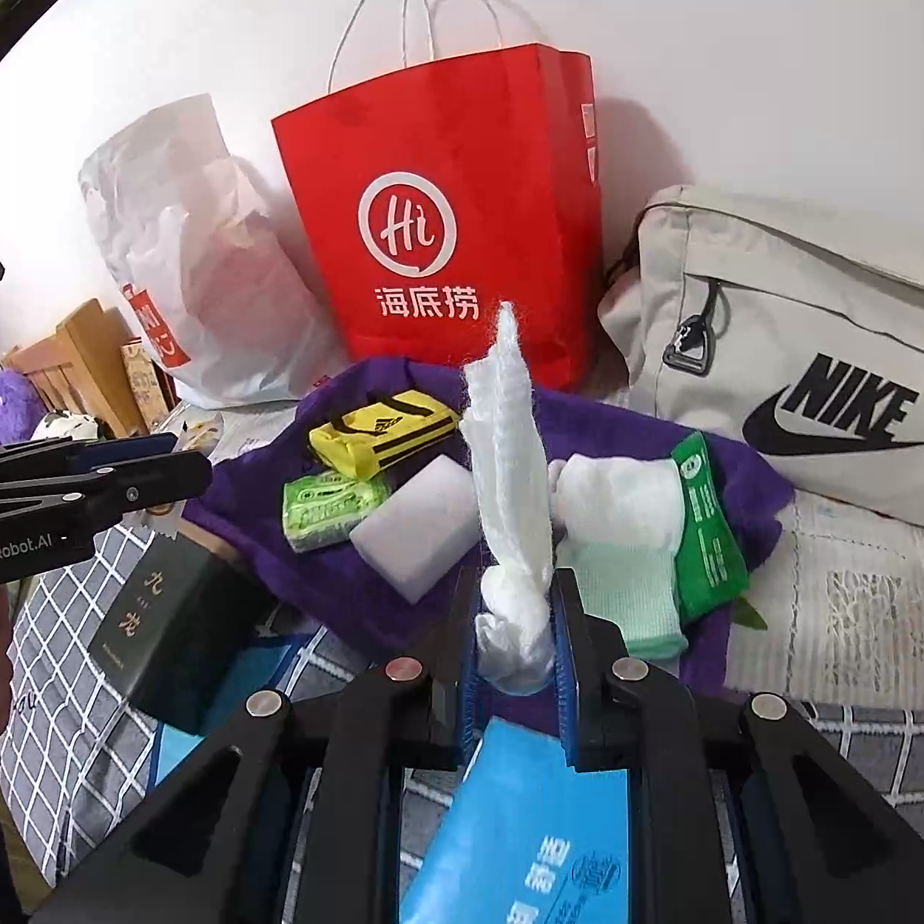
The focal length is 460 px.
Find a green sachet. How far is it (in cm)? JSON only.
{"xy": [711, 533], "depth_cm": 23.0}
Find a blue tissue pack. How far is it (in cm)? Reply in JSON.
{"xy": [530, 836], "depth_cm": 12.1}
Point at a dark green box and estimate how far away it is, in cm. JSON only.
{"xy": [167, 614], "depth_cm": 19.3}
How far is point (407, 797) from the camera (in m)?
0.179
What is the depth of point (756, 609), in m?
0.229
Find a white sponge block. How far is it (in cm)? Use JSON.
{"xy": [422, 533], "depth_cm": 25.0}
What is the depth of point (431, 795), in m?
0.180
